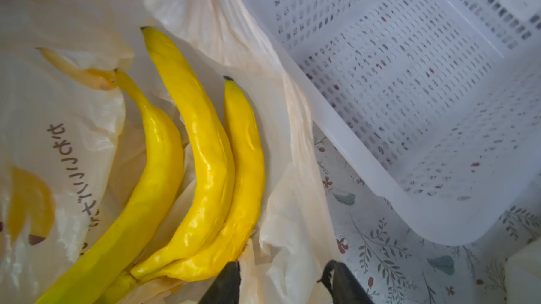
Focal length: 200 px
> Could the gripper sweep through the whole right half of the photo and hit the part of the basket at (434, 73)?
yes
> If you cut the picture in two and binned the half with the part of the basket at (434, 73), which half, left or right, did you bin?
right
